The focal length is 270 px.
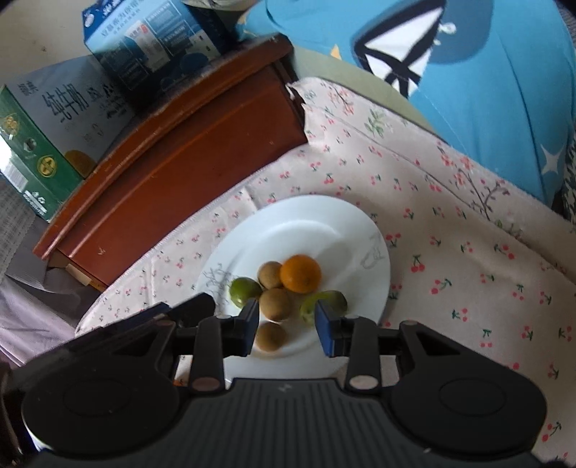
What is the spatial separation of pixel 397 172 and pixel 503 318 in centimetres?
16.3

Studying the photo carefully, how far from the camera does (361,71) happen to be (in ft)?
0.588

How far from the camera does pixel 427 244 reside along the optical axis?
210 millimetres

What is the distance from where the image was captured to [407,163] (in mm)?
207

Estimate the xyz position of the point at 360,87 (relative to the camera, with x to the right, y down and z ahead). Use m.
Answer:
(0.066, -0.135, 0.199)

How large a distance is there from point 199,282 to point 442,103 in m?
0.284

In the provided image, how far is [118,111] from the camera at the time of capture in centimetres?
41.4

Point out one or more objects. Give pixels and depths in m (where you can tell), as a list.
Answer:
- oval green fruit [324,301]
- white plate [324,223]: 0.268 m
- brown wooden cabinet [173,162]: 0.324 m
- blue cushion [486,94]: 0.091 m
- round green fruit [245,291]: 0.238 m

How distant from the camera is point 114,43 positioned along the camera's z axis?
339 millimetres

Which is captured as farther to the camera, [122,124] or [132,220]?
[122,124]

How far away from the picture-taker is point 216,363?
6.6 cm

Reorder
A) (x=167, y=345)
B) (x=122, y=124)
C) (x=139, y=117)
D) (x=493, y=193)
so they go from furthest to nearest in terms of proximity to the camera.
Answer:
(x=122, y=124) > (x=139, y=117) > (x=493, y=193) > (x=167, y=345)

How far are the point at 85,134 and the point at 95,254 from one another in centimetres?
19.1

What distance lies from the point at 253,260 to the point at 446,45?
260 mm

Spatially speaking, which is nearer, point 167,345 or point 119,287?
point 167,345

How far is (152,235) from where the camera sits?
1.255 feet

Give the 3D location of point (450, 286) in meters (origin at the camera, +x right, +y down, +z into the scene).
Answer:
(0.129, 0.034, 0.178)

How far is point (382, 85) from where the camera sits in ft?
0.549
